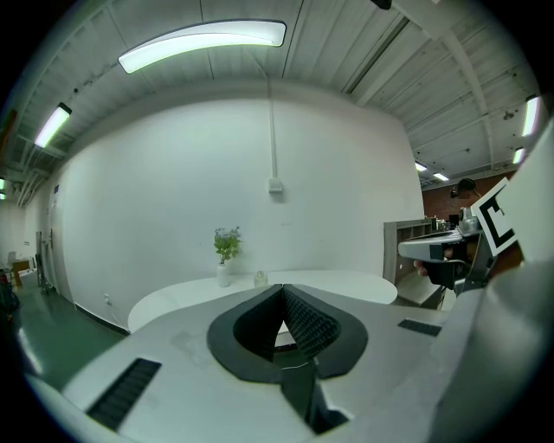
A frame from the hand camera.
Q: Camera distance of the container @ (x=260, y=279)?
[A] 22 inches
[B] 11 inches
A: A
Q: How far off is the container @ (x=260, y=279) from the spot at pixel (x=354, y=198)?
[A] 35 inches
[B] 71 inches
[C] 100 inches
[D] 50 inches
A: A
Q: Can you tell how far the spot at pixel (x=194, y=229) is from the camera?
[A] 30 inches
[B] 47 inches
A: A
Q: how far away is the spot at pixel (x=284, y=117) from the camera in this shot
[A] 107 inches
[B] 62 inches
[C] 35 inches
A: C
